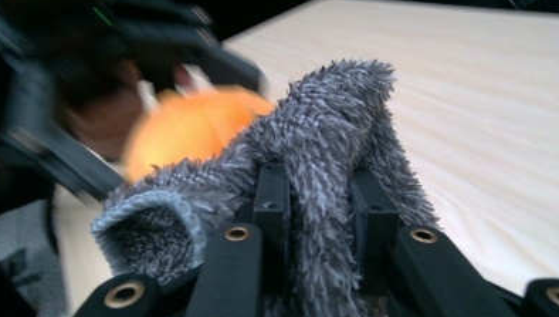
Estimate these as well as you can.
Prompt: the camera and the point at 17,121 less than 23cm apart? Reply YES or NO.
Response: YES

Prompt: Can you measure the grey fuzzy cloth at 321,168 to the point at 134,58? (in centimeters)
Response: 13.8cm

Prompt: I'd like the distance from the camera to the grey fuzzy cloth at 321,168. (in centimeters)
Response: 8.4cm

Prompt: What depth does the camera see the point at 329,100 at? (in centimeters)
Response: 9.2cm

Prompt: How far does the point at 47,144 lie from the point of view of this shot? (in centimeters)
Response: 11.8cm

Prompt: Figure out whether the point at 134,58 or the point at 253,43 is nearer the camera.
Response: The point at 134,58

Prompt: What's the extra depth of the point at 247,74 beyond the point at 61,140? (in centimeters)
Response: 3.9cm

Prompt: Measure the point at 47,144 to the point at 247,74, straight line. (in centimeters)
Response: 9.2cm

